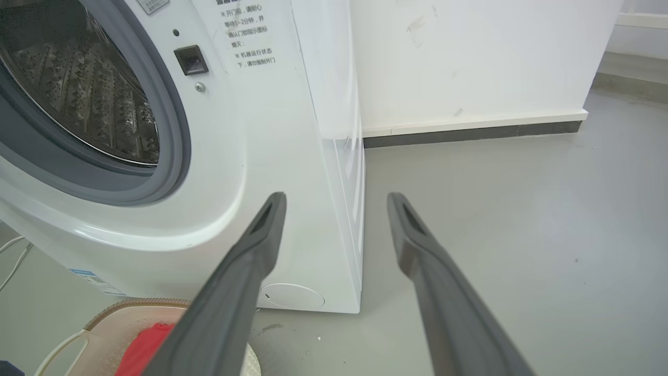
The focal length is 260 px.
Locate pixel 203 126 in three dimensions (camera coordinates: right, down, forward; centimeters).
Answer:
(-13.3, -6.1, 26.4)

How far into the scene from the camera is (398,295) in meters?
0.526

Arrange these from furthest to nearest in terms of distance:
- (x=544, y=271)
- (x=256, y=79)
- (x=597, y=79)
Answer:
(x=597, y=79) → (x=544, y=271) → (x=256, y=79)

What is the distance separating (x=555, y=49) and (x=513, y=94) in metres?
0.144

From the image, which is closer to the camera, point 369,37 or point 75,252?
point 75,252

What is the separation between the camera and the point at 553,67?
0.687m

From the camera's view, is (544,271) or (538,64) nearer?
(544,271)

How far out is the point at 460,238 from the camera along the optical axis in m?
0.602

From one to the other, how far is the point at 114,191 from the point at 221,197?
171 millimetres

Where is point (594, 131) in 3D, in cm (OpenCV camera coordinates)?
(85.2, -17.4, 79.4)

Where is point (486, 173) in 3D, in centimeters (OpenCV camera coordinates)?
(45.4, -3.5, 74.6)

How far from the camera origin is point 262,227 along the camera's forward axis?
0.295 ft

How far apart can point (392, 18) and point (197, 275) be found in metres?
0.764

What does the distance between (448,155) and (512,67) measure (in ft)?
0.974

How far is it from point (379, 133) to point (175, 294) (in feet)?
2.445

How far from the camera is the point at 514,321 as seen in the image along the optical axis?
0.451m

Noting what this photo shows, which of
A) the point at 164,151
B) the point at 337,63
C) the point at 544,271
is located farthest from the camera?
the point at 544,271

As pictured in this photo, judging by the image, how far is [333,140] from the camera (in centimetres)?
29.5

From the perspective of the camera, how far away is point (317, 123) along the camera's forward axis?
0.750 ft

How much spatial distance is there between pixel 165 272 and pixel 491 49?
0.937m

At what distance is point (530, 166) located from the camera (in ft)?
2.415

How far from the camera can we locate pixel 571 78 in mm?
697

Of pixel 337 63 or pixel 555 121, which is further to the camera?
pixel 555 121
